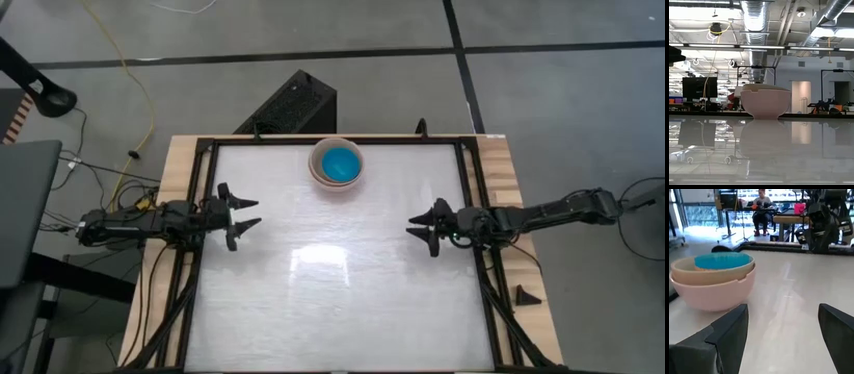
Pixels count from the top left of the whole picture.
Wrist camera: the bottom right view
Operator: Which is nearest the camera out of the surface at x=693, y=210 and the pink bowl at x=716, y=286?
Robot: The pink bowl at x=716, y=286
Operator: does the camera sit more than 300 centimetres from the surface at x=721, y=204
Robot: Yes
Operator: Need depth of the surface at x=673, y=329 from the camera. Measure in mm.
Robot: 329 millimetres
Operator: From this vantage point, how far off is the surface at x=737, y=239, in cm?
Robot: 426.2 centimetres
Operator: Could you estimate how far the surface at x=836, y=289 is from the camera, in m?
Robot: 0.450 metres
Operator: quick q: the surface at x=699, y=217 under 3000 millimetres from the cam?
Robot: No
